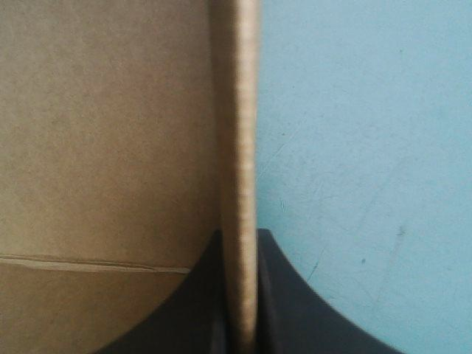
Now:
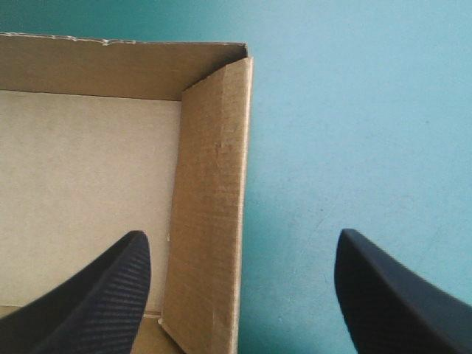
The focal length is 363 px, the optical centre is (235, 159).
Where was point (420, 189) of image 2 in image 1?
[386, 120]
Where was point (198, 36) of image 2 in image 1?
out of view
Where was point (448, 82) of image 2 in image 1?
[425, 12]
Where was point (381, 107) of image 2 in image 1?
[354, 32]
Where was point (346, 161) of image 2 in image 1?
[313, 86]
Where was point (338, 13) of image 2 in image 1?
out of view
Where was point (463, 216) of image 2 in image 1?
[428, 149]
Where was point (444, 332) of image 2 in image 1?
on the gripper
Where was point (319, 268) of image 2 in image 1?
[276, 191]
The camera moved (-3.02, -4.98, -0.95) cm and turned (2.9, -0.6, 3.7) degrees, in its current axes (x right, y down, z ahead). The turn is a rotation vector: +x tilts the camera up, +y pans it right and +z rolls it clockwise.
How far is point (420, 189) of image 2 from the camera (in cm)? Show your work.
In image 1: (386, 120)
Lens distortion: small
With the camera's turn undone = (386, 120) rotated by (-2.9, 0.6, -3.7) degrees = (387, 129)
Shift in y = 129 - 189 = -60 px
Pixels from centre = 129 - 159 = -30 px
Depth = (focal length * move down - pixels from centre * move ahead) / shift = (363 * (-4.98) - (-30) * (-0.95)) / (-60) = (-1807.74 - 28.5) / (-60) = -1836.24 / (-60) = 30.6 cm
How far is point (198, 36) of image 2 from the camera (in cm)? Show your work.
In image 1: out of view, so can't triangulate
Depth by eye ~ 31.7 cm
